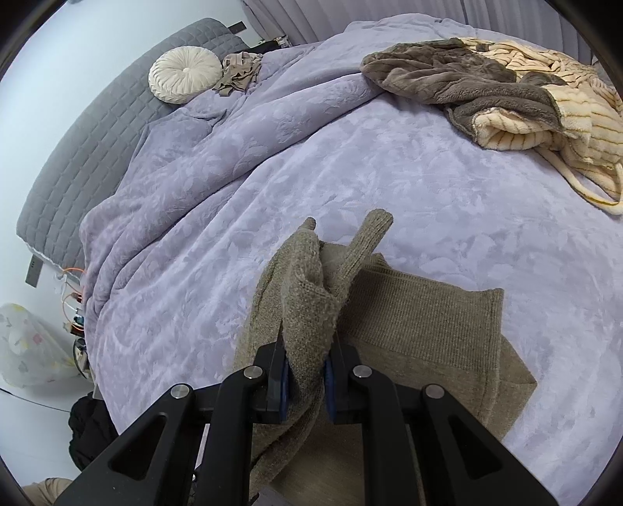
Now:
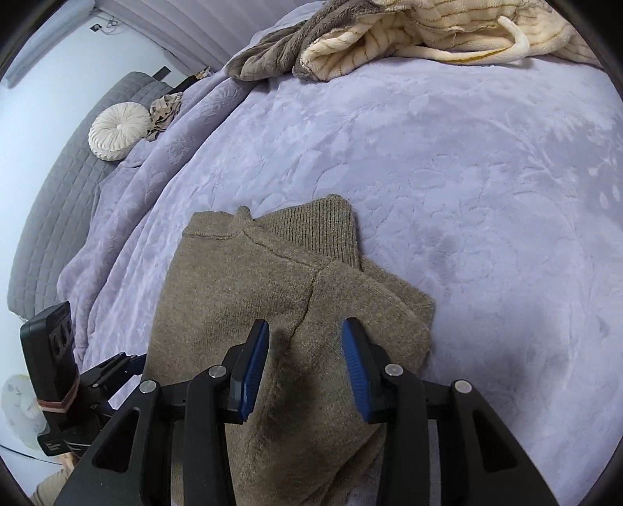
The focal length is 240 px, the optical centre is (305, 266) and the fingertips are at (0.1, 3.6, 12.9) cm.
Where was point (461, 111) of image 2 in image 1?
[581, 259]
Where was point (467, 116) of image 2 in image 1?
[583, 265]
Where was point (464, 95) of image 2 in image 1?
[585, 245]
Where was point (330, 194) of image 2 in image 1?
[498, 287]
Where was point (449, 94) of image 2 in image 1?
[578, 239]
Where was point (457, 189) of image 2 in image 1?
[564, 318]
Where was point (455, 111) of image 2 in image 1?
[578, 258]
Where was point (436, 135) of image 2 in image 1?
[566, 274]
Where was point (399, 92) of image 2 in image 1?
[552, 217]
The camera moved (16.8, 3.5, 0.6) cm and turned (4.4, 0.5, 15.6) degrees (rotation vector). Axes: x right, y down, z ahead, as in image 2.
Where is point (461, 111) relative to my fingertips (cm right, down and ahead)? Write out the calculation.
Match in image 1: (581, 259)
Lens distortion: too large to triangulate
Depth ≈ 11.8 cm
Right of the camera ≈ 11.4 cm
Down from the camera ≈ -11.2 cm
Offset = (right, down, depth) - fingertips = (11.4, -11.2, 11.8) - (0.1, 3.6, 12.9) = (11.3, -14.8, -1.1) cm
If I closed now, would that point be between the fingertips? no
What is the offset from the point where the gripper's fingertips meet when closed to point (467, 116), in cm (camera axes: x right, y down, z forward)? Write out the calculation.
Match in image 1: (583, 265)
Lens distortion: too large to triangulate
Depth ≈ 11.6 cm
Right of the camera ≈ 11.6 cm
Down from the camera ≈ -10.7 cm
Offset = (right, down, depth) - fingertips = (11.6, -10.7, 11.6) - (0.1, 3.6, 12.9) = (11.5, -14.3, -1.3) cm
If I closed now, would that point be between the fingertips? no
